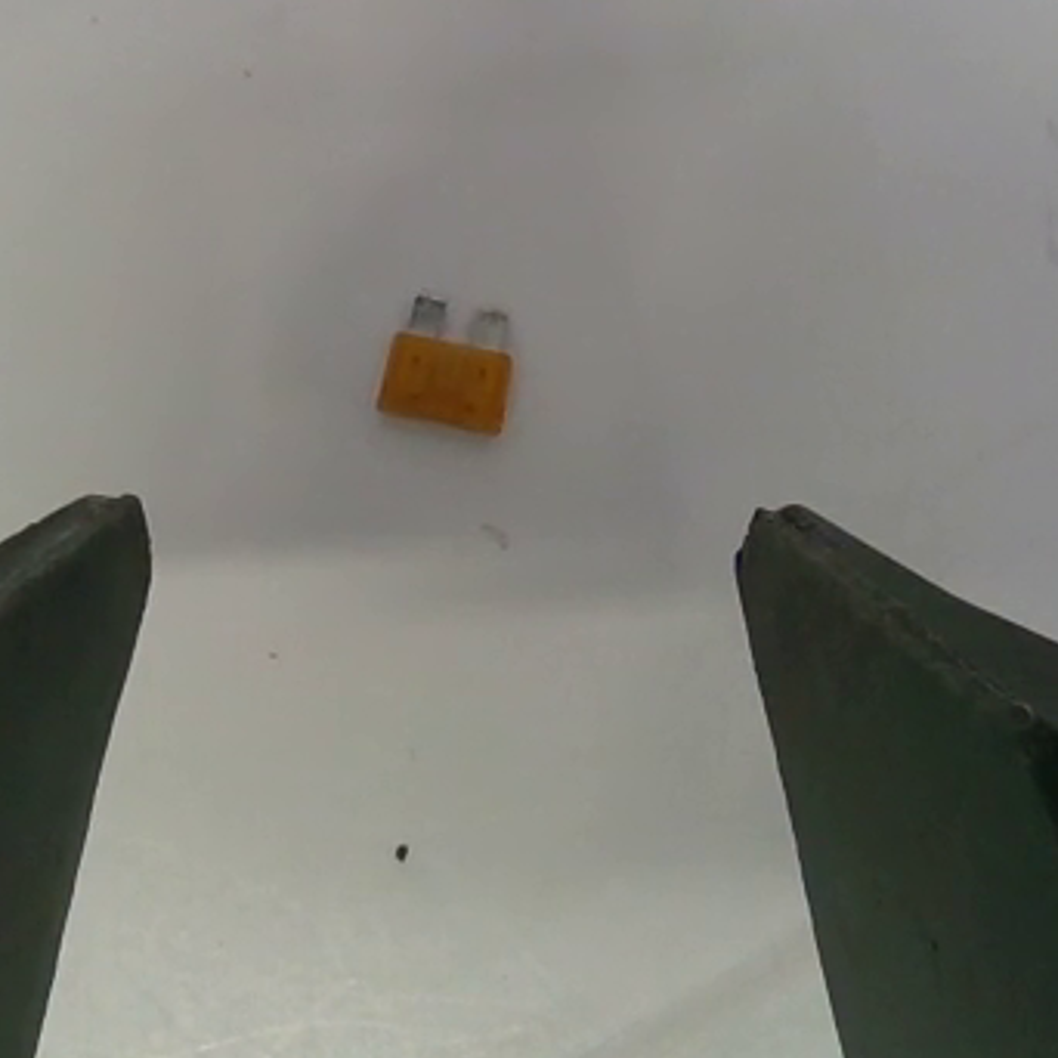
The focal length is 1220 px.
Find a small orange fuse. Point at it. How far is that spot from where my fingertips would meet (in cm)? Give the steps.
Where the fingertips would meet: pixel (420, 529), depth ≈ 14.9 cm
Small orange fuse: pixel (440, 382), depth ≈ 18.3 cm
Forward = object depth - fingertip depth = 18.3 - 14.9 = 3.4 cm
Right of the fingertips ≈ 0.2 cm
Down from the fingertips ≈ -1.8 cm
Total distance = √(forward² + right² + down²) = √(3.4² + 0.2² + (-1.8)²) = 3.9 cm
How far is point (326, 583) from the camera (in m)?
0.183
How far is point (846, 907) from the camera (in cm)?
11.3
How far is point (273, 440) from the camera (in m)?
0.183
